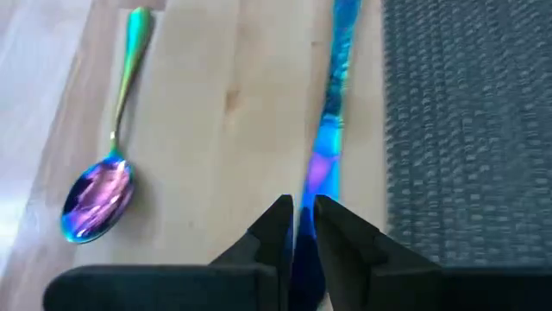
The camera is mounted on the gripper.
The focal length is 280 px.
Operator: The point at (441,86): less than 30 cm from camera? (Y/N)
Robot: Y
Operator: Roughly how far is the point at (536,204) from the point at (526,187) in the actual scene?
Robot: distance from the point at (536,204) to the point at (526,187) is roughly 0.9 cm
Operator: How far away does the point at (142,141) sit from the point where this was shot?
Robot: The image puts the point at (142,141) at a depth of 15.2 cm.
Operator: Compute the depth of the point at (396,49) in camera coordinates.
Robot: The depth at the point at (396,49) is 16.9 cm.
Operator: How much is the distance from the point at (459,165) to the point at (441,86)?
Robot: Between the point at (459,165) and the point at (441,86), the distance is 4.7 cm.
Operator: How far from the camera would you say the point at (125,180) is?
Robot: The point at (125,180) has a depth from the camera of 13.9 cm.
Operator: Tell me if the point at (459,165) is nearer to the camera than 30 cm. (Y/N)
Robot: Y
